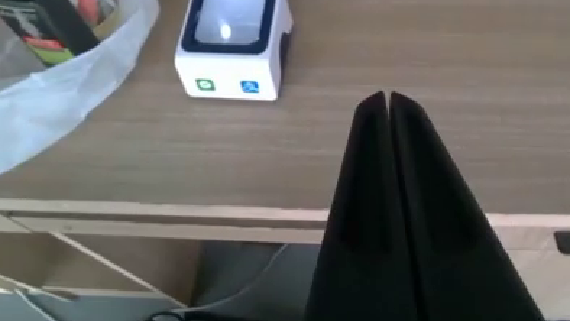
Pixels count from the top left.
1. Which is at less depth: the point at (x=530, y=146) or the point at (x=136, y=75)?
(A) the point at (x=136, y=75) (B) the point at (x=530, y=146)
(B) the point at (x=530, y=146)
